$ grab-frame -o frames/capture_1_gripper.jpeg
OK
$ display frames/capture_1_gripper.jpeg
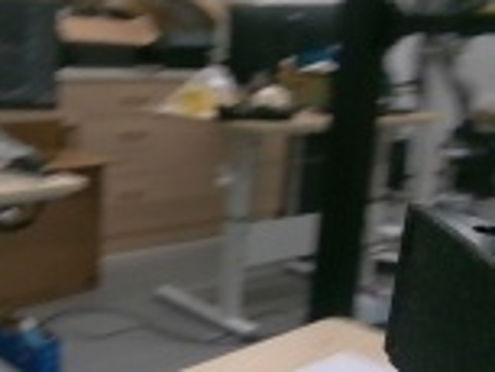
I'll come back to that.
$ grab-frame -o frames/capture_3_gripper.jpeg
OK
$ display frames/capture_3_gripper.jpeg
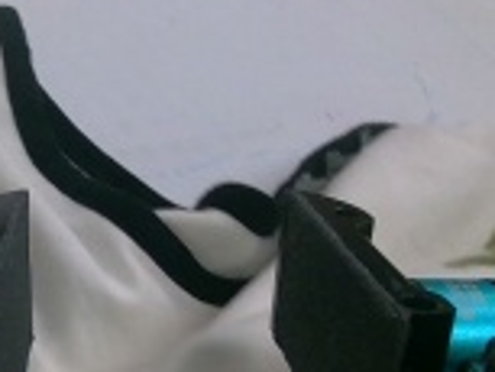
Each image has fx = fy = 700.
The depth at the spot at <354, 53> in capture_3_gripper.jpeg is 1.1ft.
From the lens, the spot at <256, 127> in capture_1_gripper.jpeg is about 7.4ft away.
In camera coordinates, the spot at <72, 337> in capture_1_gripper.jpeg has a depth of 7.5ft.
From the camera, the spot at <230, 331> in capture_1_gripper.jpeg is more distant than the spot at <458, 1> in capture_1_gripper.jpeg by 3.0ft.
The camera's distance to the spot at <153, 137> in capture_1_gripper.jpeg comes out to 10.7ft.
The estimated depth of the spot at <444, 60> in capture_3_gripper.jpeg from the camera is 1.2ft.
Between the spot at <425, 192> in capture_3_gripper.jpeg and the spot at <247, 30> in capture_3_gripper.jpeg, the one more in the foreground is the spot at <425, 192> in capture_3_gripper.jpeg.
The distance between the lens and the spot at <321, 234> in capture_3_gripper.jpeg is 0.3ft.
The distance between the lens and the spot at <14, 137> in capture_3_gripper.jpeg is 0.6ft.
